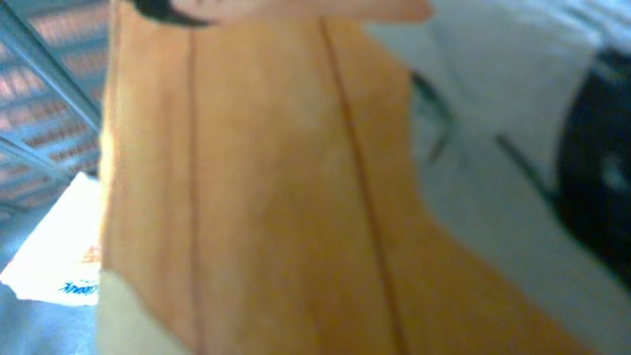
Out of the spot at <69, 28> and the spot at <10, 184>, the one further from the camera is the spot at <10, 184>.
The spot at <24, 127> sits 13.4 cm from the camera.
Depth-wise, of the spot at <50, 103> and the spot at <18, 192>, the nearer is the spot at <50, 103>.
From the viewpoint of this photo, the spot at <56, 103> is 13.1 cm away.
